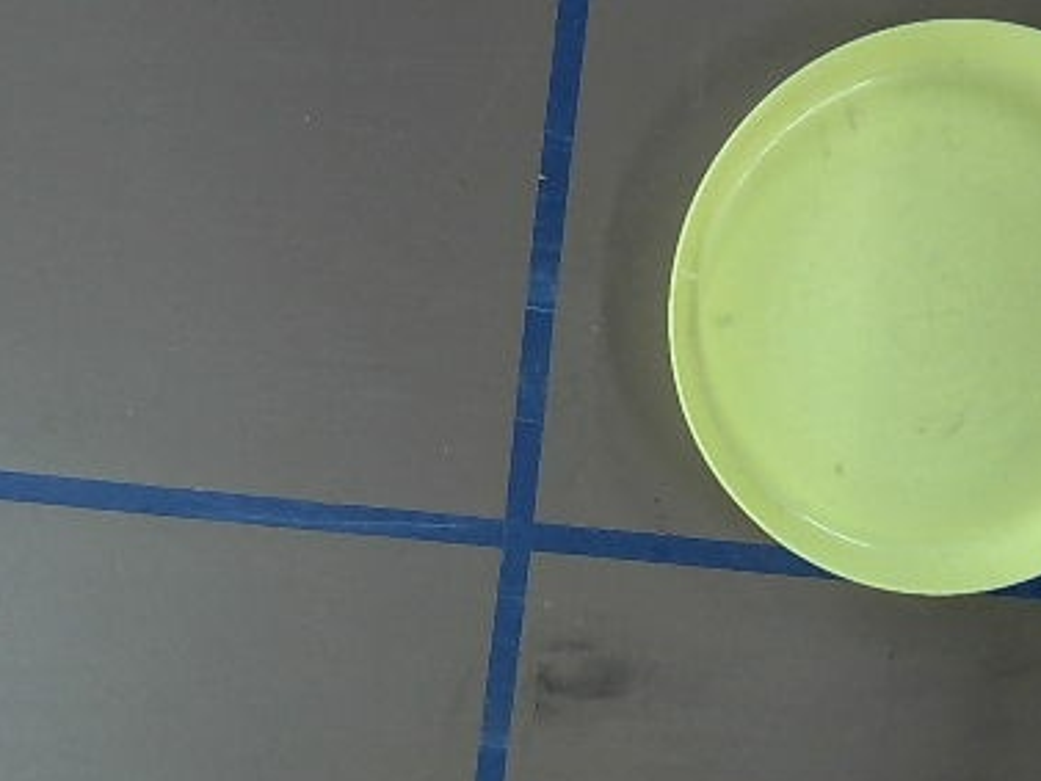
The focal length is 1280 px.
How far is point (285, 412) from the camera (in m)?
0.430
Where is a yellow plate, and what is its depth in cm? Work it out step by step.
Position in the image: (948, 282)
Opposite edges: (948, 20), (948, 591)
Apparent size = 591 - 20 = 571 px
Physical size ≈ 18.6 cm
Distance from the camera = focal length * physical size / apparent size = 1280 * 18.6 / 571 = 41.7 cm
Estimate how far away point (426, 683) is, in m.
0.443
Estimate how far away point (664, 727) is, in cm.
44.7
